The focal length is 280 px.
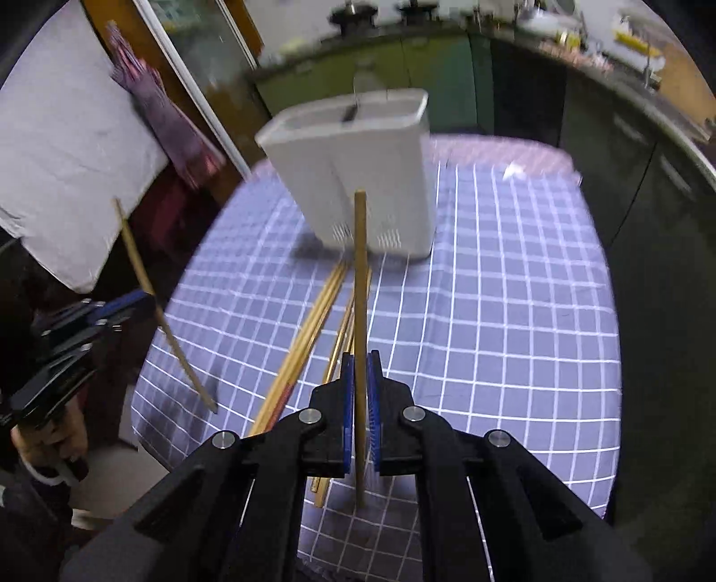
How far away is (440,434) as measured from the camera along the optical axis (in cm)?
7.0

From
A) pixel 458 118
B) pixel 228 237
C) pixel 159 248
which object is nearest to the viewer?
pixel 228 237

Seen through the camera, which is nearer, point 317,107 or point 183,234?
point 317,107

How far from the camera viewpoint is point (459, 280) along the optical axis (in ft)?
0.86

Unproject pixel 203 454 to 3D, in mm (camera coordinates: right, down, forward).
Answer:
(-43, 45, 60)

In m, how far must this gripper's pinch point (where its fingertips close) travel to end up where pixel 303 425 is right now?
0.06

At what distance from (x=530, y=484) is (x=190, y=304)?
43.2cm

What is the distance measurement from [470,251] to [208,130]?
1256 millimetres

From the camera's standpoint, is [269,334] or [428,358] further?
[269,334]

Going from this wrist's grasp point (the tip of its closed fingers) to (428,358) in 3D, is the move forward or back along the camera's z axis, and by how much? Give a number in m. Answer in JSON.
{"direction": "forward", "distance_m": 0.103}

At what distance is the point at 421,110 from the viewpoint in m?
0.16

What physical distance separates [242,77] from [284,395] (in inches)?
67.32

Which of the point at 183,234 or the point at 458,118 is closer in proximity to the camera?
the point at 183,234

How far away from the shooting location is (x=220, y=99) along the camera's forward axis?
3.122ft

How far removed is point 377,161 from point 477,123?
182.5cm

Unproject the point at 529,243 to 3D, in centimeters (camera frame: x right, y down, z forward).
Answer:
(19.2, -5.7, 25.7)

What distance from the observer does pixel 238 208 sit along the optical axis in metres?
0.45

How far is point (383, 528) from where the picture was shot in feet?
0.54

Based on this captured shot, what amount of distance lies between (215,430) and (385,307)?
0.23 metres

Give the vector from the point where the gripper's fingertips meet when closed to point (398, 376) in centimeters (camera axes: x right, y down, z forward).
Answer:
(3.6, 3.4, 10.3)

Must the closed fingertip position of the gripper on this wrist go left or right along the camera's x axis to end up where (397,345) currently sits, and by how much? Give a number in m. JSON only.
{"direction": "right", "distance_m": 0.037}

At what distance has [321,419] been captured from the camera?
0.08m

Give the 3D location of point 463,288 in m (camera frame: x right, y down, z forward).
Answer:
(0.106, -0.006, 0.256)

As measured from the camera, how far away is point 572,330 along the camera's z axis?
200 mm

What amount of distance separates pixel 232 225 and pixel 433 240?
333mm

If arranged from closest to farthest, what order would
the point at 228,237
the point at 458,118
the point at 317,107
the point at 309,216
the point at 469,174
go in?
1. the point at 317,107
2. the point at 309,216
3. the point at 469,174
4. the point at 228,237
5. the point at 458,118

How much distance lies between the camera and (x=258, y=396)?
0.26 meters
